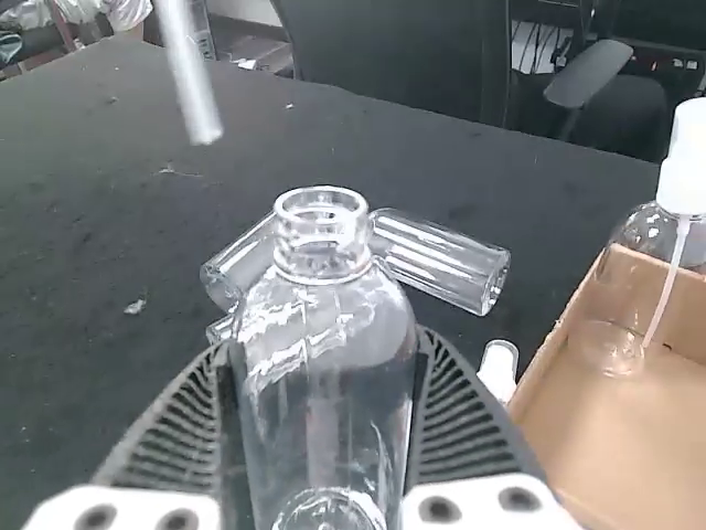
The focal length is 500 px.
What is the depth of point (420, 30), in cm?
64.4
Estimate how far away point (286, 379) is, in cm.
10.5
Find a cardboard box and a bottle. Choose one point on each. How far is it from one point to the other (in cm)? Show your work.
Cardboard box: at (619, 444), depth ≈ 22.7 cm
Bottle: at (324, 331), depth ≈ 10.4 cm
Offset across the image ≈ 14.6 cm
Depth offset = 22.7 - 10.4 = 12.3 cm
Total distance = √(offset across the image² + depth offset²) = √(14.6² + 12.3²) = 19.1 cm
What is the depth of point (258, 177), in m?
0.39
